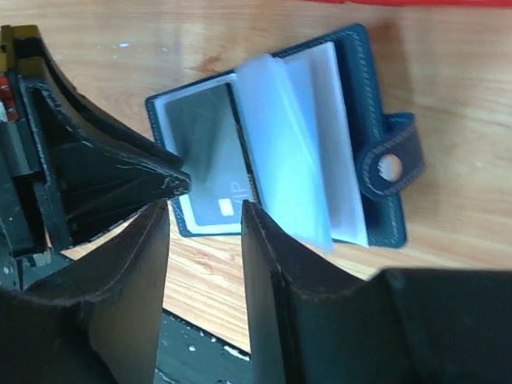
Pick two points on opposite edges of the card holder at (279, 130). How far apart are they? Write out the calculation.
Actual size ≈ 9.4 cm
Edge pixels: (264, 55), (315, 244)
Size in pixels = √((315 - 264)² + (244 - 55)²) = 196 px
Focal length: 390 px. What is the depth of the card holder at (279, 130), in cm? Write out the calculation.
Depth = focal length × actual size / size in pixels = 390 × 9.4 / 196 = 18.7 cm
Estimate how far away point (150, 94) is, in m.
0.28
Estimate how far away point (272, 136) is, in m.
0.20
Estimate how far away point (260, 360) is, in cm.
10.4
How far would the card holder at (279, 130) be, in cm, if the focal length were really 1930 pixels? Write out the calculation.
Depth = focal length × actual size / size in pixels = 1930 × 9.4 / 196 = 92.6 cm
